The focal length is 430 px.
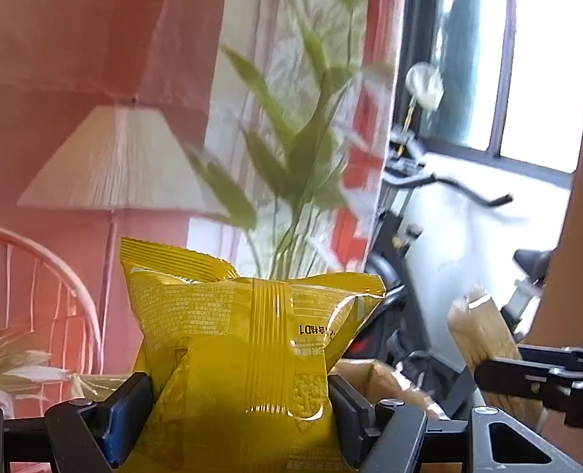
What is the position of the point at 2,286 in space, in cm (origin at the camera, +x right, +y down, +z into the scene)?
(-31.4, 4.9, 39.8)

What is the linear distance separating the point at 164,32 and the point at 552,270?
659 millimetres

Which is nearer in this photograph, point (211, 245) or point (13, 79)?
point (13, 79)

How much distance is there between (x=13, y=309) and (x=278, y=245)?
387 mm

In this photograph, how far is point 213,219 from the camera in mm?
574

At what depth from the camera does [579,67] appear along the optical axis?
3.965 feet

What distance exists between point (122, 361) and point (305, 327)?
48.4 cm

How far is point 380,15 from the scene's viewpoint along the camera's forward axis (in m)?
0.685

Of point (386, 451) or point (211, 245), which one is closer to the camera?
point (386, 451)

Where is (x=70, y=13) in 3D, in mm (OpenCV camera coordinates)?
(-221, -244, 371)

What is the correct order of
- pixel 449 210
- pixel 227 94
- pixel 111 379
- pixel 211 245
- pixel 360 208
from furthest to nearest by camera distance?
1. pixel 449 210
2. pixel 360 208
3. pixel 211 245
4. pixel 227 94
5. pixel 111 379

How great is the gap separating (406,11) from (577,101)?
3.181ft

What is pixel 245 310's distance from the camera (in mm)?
133

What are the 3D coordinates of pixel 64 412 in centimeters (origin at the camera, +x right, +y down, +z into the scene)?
(-5.2, 4.0, 8.4)

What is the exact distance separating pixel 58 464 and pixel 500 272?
1.479 metres

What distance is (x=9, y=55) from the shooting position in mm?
342

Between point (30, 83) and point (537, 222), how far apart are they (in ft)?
4.433

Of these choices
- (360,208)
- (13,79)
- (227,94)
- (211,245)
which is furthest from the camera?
(360,208)

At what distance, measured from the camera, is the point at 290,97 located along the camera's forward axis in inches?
23.78

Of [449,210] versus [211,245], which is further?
[449,210]

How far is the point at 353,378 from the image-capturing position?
1.326 ft

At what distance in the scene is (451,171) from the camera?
1.577m

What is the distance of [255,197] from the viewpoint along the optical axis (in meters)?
0.611
